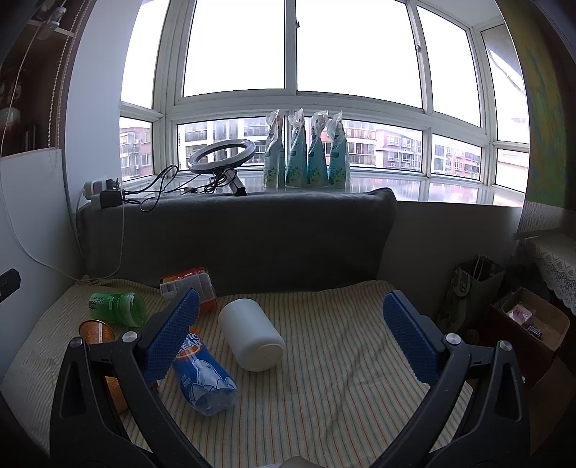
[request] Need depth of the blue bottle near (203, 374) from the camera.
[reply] approx. 0.194 meters
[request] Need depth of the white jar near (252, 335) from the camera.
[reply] approx. 0.256 meters
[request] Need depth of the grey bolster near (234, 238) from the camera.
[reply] approx. 0.455 meters
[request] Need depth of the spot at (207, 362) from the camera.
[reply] approx. 0.218 meters
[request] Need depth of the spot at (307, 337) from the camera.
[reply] approx. 0.332 meters
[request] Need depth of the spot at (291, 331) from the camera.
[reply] approx. 0.345 meters
